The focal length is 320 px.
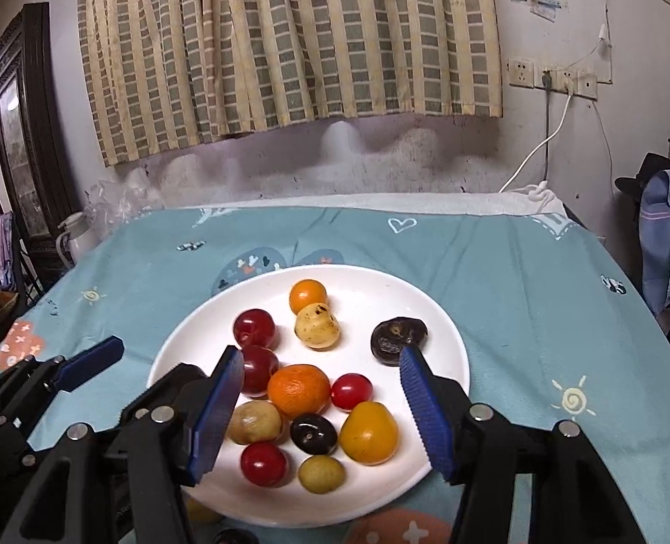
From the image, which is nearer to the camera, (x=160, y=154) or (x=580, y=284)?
(x=580, y=284)

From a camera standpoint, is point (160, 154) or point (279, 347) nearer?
point (279, 347)

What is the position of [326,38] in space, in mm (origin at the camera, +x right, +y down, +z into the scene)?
(-20, -683, 750)

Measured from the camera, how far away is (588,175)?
2.613ft

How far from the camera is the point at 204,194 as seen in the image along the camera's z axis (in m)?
1.13

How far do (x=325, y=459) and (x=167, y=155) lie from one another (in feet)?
4.06

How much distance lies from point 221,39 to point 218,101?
197 mm

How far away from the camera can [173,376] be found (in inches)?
5.69

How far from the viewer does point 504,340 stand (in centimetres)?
25.1

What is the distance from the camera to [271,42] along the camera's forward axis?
687 millimetres

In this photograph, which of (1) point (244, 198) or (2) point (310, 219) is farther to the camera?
(1) point (244, 198)

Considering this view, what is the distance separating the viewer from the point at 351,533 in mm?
147

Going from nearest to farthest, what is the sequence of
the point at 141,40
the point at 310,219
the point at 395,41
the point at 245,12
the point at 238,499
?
the point at 238,499, the point at 310,219, the point at 245,12, the point at 395,41, the point at 141,40

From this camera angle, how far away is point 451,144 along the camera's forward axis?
88.6cm

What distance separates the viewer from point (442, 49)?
2.023 feet

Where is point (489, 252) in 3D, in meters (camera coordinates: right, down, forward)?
(0.190, -0.024, 0.357)

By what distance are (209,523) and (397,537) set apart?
123mm

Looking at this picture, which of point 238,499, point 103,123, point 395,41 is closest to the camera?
point 238,499

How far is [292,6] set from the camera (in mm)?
654

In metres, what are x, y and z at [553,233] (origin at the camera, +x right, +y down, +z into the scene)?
(0.293, -0.051, 0.352)

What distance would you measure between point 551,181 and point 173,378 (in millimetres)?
1131

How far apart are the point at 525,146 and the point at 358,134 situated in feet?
1.78

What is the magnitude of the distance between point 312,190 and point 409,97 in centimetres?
45.4
